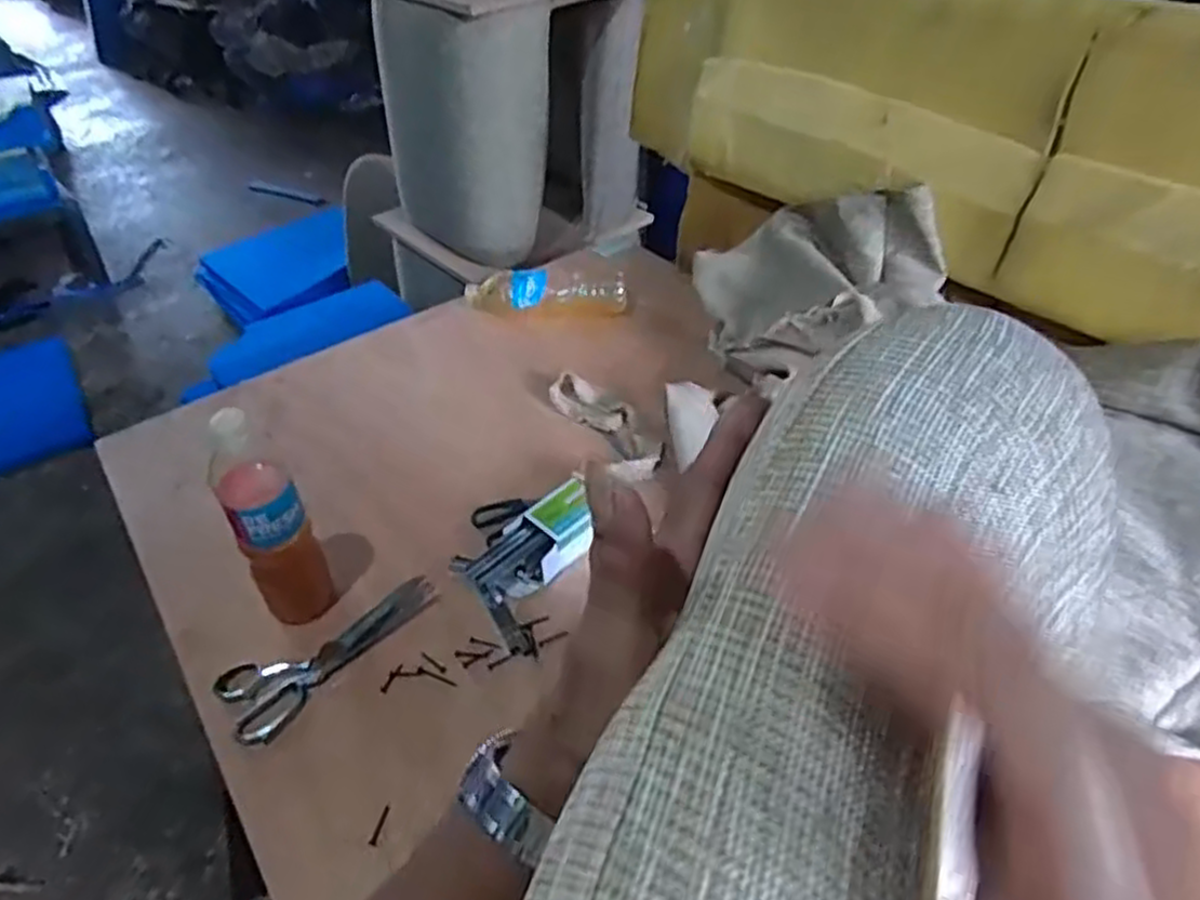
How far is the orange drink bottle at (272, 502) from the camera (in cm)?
82.1
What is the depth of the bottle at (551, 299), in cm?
132.5
